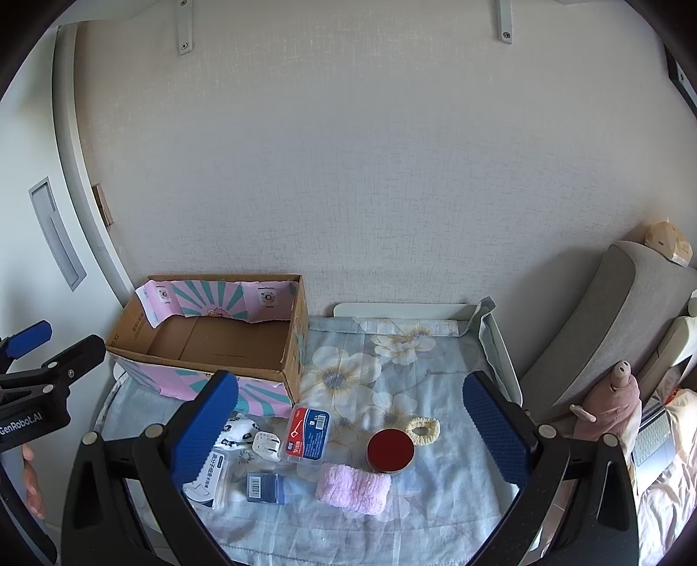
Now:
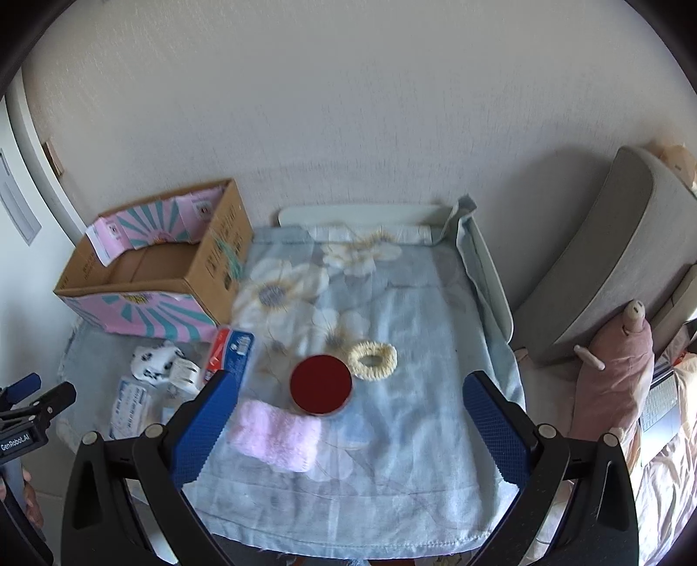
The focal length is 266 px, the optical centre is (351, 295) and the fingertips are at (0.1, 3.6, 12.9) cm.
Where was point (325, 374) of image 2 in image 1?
[394, 443]
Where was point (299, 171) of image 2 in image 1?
[358, 275]
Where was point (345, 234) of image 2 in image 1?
[390, 328]
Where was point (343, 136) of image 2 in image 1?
[398, 251]
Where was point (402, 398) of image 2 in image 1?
[443, 457]
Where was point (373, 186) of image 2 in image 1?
[416, 290]
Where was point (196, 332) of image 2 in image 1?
[271, 408]
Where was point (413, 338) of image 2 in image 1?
[448, 413]
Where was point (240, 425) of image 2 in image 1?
[329, 484]
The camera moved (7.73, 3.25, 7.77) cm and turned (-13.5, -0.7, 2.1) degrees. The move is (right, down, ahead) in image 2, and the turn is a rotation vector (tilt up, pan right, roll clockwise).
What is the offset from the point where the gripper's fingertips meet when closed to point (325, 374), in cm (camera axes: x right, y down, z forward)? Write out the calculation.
Match in image 1: (394, 443)
Lens distortion: too large to triangulate
Estimated depth ≈ 21.4 cm
Right of the camera ≈ -2.2 cm
Down from the camera ≈ 6.5 cm
Offset = (right, down, depth) - fingertips = (-2.2, 6.5, 21.4) - (0.1, 3.6, 12.9) = (-2.3, 2.9, 8.5) cm
Would closing now pinch that exact spot? no
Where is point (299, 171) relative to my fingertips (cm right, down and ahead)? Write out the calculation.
Match in image 1: (358, 275)
Lens distortion: too large to triangulate
Estimated depth ≈ 30.0 cm
Right of the camera ≈ -6.5 cm
Down from the camera ≈ -15.5 cm
Offset = (right, down, depth) - fingertips = (-6.5, -15.5, 30.0) - (0.1, 3.6, 12.9) = (-6.6, -19.1, 17.1) cm
Would closing now pinch that exact spot? no
